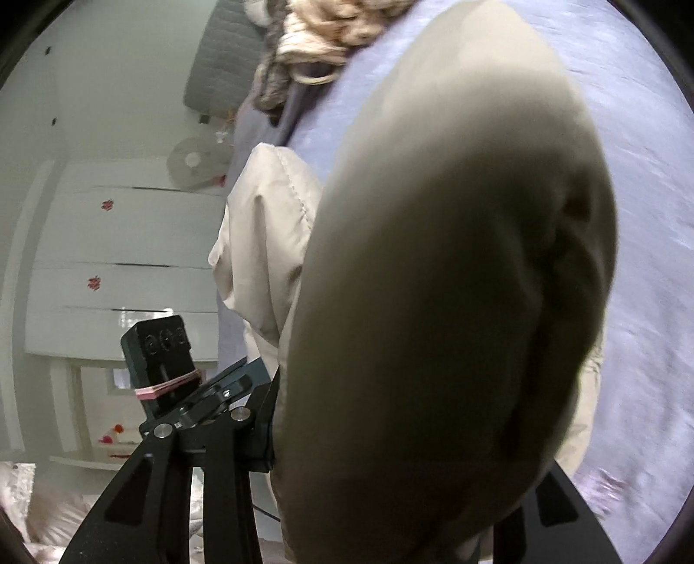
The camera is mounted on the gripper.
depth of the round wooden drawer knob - no round wooden drawer knob visible
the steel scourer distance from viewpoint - not in the image
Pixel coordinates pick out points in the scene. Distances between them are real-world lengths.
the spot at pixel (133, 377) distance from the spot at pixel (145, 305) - 6.6 ft
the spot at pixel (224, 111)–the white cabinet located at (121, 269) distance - 4.7 ft
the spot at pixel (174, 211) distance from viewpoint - 6.1 ft
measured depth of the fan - 6.0 ft
